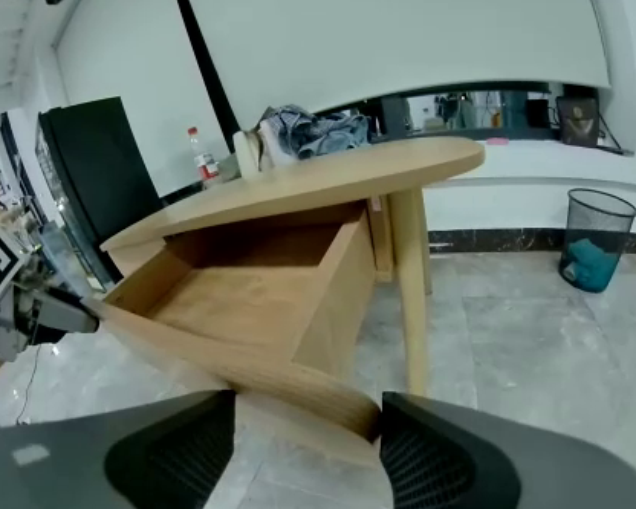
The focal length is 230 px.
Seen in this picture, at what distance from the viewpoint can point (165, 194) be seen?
1.485 m

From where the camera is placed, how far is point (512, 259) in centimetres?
71.1

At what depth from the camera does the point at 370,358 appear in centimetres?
52.4

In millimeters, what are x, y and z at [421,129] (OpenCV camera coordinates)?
(489, -600, 997)

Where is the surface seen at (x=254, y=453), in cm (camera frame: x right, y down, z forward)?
(-12.7, 40.5, 35.9)

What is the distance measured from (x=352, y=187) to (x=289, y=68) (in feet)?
3.530

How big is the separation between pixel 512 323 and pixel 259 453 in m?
0.690

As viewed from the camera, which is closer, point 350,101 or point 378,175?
point 378,175

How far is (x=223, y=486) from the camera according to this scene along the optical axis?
0.297 metres

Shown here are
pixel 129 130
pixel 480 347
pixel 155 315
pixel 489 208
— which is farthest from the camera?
pixel 129 130

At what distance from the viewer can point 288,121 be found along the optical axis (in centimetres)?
75.8

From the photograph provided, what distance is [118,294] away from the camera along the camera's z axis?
268 mm

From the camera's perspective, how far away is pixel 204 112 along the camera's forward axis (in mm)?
1081

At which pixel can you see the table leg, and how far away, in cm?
(410, 298), 28.8 cm

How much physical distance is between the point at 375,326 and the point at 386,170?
512mm

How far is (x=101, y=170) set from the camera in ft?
2.354

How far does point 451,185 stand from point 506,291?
15.30 inches

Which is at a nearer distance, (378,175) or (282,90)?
(378,175)
